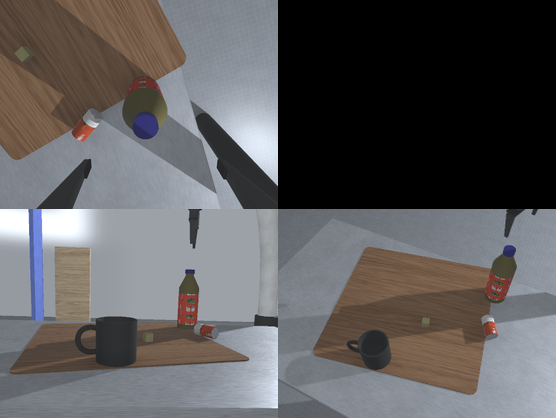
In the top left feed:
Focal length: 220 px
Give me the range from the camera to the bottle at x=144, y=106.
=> 27.1 centimetres
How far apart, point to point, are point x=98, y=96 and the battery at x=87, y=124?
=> 6.1 centimetres
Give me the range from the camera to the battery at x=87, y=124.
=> 41.5 centimetres
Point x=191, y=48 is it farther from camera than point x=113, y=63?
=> yes
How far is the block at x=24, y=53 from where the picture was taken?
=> 39.4 centimetres
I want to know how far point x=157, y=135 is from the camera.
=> 45.7 centimetres
